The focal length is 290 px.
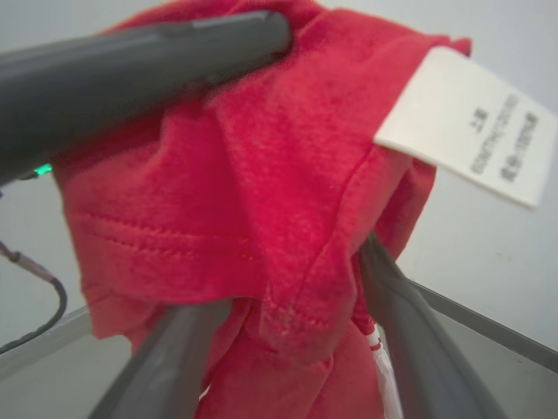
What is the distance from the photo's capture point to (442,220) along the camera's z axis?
56.0cm

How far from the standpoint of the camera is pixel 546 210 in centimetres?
40.7

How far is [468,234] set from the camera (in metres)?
0.53

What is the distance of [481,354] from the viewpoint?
0.53 meters

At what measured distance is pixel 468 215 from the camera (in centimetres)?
51.4

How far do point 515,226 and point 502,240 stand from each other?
3.8 cm

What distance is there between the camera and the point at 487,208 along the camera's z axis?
0.48 m

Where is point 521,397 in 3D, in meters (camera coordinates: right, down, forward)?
(0.459, 0.357, 0.446)

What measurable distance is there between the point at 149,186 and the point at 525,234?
59.6 centimetres

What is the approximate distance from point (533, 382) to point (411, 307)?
683 mm

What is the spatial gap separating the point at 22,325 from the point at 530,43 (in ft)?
3.22

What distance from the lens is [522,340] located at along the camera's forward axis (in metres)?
0.50

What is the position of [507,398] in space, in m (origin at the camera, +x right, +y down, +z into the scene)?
(0.429, 0.356, 0.446)

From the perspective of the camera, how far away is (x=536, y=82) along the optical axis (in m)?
0.37

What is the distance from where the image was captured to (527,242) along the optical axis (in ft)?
1.46

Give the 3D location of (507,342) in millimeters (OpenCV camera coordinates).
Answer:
(490, 285, 524)
